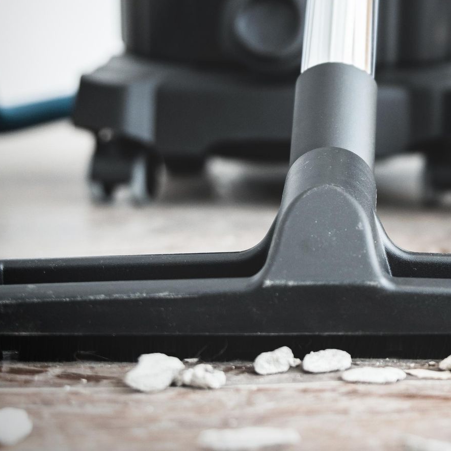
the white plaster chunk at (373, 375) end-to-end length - 3 cm
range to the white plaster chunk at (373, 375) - 56 cm
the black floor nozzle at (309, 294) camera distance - 56 cm
